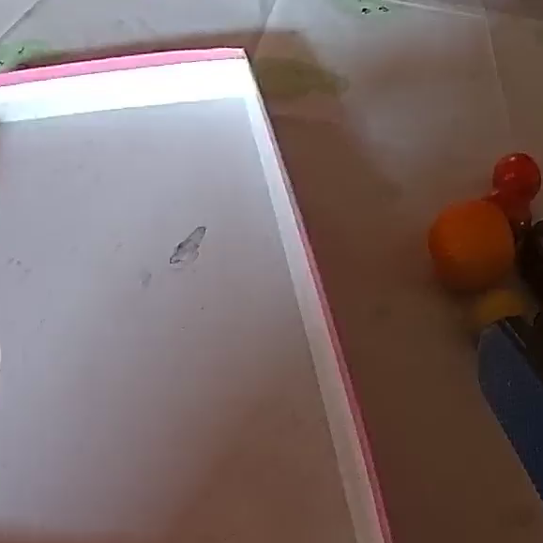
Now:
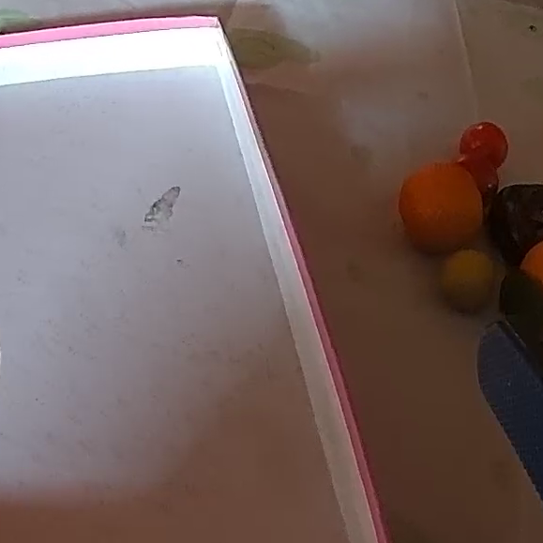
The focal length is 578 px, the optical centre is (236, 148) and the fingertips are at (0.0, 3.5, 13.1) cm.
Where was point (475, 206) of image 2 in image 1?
[507, 243]
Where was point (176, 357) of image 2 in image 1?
[198, 403]
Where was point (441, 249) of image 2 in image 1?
[471, 289]
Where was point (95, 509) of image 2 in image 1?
out of view
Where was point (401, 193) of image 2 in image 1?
[432, 231]
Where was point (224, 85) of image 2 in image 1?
[251, 119]
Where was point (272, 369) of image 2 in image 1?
[296, 415]
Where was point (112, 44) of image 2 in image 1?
[136, 77]
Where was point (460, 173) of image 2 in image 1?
[492, 208]
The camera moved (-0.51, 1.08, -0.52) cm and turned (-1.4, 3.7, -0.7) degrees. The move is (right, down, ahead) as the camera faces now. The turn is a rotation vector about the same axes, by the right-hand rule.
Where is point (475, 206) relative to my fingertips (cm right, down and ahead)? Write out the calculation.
In image 1: (507, 243)
Lens distortion: too large to triangulate
Depth by eye ~ 22.9 cm
Right of the camera ~ 10.1 cm
Down from the camera ~ 2.5 cm
From the fingertips = (right, down, depth) - fingertips = (10.1, 2.5, 22.9) - (0.0, 3.5, 13.1) = (10.1, -1.0, 9.8) cm
If I closed now, would that point be between the fingertips? no
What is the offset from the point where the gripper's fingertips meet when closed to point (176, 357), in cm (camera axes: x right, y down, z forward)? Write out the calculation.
In image 1: (198, 403)
Lens distortion: too large to triangulate
Depth by eye ~ 19.6 cm
Right of the camera ~ -2.1 cm
Down from the camera ~ 7.5 cm
From the fingertips = (right, down, depth) - fingertips = (-2.1, 7.5, 19.6) - (0.0, 3.5, 13.1) = (-2.1, 4.0, 6.5) cm
If I closed now, would that point be between the fingertips? no
